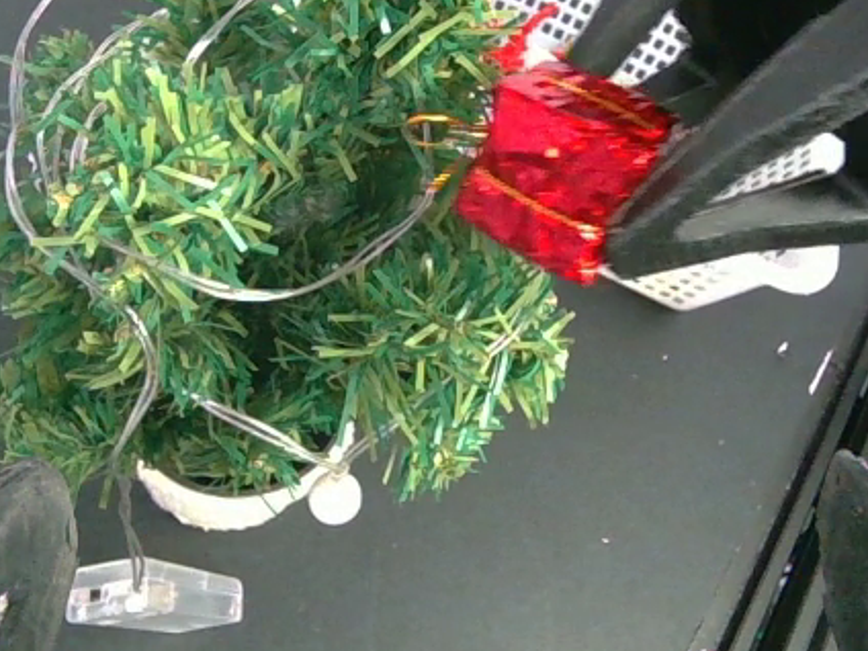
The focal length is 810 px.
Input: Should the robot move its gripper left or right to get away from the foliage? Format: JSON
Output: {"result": "right"}
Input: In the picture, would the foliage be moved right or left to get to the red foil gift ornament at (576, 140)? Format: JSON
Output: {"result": "right"}
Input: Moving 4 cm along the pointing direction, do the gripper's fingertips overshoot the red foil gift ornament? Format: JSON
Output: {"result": false}
